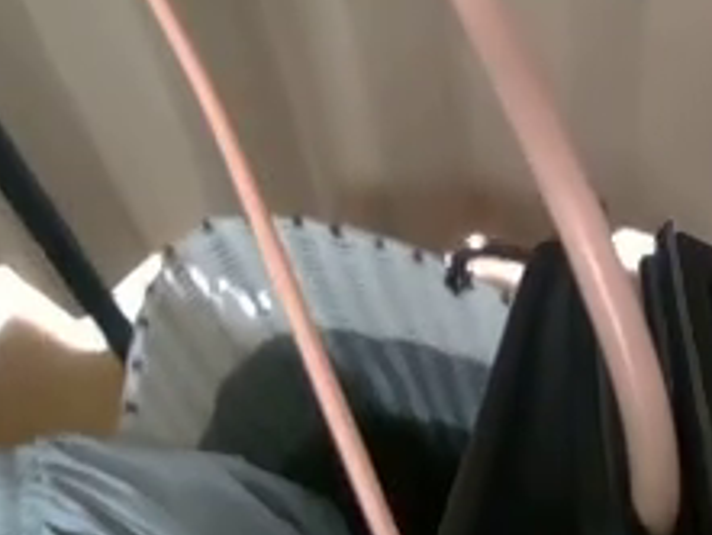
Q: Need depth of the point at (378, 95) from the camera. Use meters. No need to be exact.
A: 1.01 meters
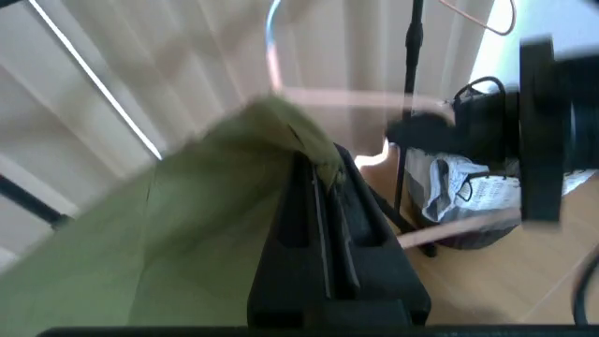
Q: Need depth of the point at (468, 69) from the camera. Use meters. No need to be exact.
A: 1.42 meters
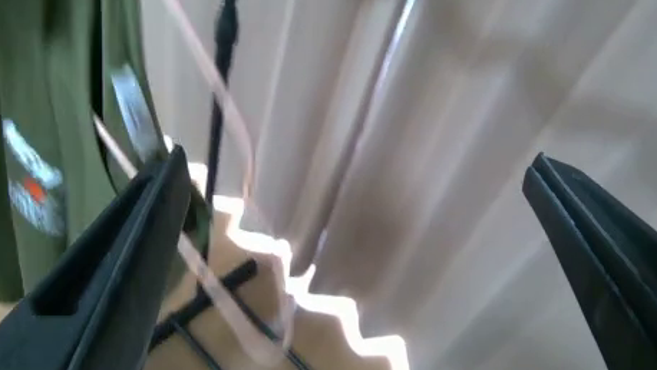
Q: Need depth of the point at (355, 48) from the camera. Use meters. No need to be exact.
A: 0.79 meters
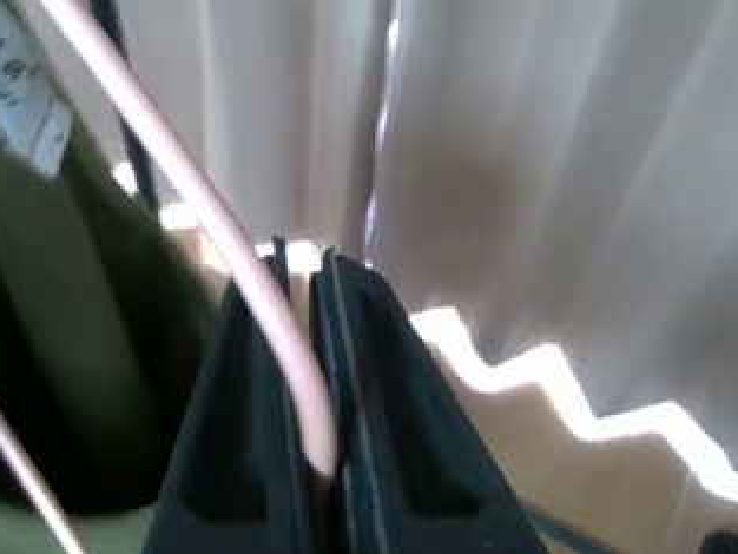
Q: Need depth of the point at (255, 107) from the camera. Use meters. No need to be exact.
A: 0.92 meters
